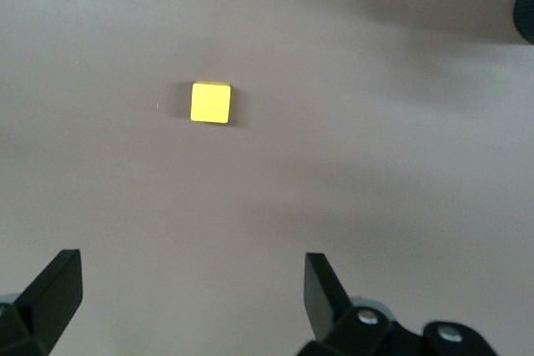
<question>For alignment with the block near (210, 103), how much vertical motion in the tool frame does the gripper need?</question>
<answer>up by 0.046 meters</answer>
<question>At what distance from the camera does the block near (210, 103) appear?</question>
<answer>~0.496 meters</answer>
